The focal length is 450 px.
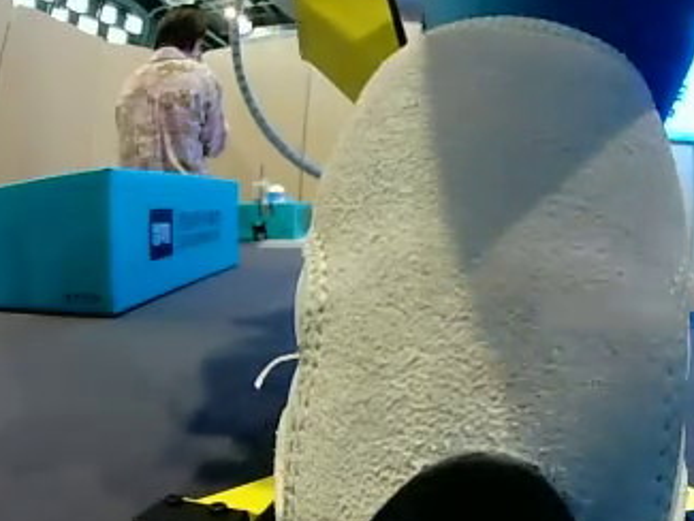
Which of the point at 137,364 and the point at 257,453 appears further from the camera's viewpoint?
the point at 137,364

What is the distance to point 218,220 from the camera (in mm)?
667

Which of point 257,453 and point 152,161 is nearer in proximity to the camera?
point 257,453

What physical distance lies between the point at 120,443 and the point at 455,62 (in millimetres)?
204

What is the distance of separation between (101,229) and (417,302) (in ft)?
1.38

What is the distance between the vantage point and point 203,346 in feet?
1.07

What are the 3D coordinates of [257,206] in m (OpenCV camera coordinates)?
(-0.386, -0.230, 1.889)

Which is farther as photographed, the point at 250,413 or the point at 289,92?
the point at 289,92

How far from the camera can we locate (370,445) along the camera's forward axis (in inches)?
2.03

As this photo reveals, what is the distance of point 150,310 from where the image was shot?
1.422 feet

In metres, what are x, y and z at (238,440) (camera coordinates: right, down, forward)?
(-0.053, 0.079, 0.190)

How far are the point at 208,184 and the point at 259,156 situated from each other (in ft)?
6.48

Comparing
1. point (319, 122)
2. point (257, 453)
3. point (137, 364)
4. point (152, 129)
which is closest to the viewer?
point (257, 453)

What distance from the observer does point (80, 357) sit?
289 mm

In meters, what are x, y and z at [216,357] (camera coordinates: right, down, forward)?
(-0.093, 0.064, 0.303)

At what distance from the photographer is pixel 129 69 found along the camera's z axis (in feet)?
7.64

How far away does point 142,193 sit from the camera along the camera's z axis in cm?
44.6

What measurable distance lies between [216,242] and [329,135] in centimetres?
186.4

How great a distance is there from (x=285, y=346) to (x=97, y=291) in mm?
223

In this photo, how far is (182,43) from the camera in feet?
4.47

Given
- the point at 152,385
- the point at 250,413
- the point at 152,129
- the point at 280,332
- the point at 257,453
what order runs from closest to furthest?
1. the point at 257,453
2. the point at 250,413
3. the point at 152,385
4. the point at 280,332
5. the point at 152,129

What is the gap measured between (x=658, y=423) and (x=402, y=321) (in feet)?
0.12

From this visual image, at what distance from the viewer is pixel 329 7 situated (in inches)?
3.40
